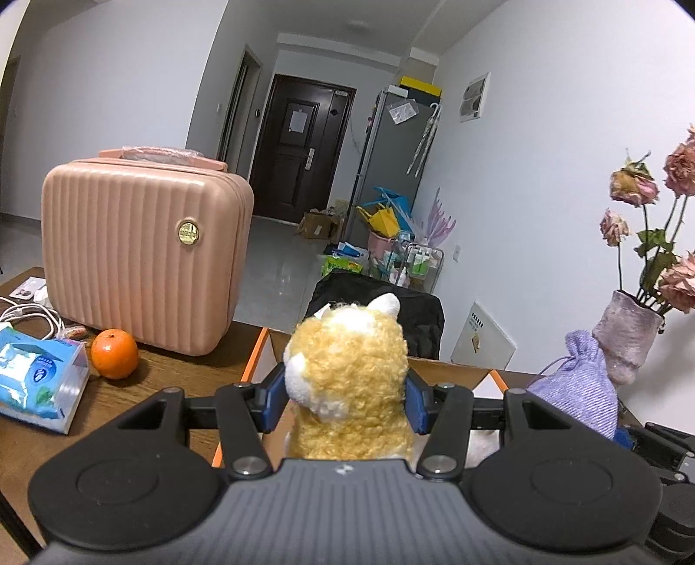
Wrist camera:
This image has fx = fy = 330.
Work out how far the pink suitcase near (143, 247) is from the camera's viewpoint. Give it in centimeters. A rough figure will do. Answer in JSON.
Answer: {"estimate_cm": 32}
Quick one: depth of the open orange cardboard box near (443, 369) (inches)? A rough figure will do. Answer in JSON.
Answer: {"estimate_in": 17}
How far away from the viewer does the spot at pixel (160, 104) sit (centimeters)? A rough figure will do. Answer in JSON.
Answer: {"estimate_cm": 196}
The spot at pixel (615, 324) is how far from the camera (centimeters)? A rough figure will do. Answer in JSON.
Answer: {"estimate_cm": 43}
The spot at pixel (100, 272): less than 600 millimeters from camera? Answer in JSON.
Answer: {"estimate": true}
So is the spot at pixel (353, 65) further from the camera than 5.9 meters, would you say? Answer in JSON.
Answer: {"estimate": false}
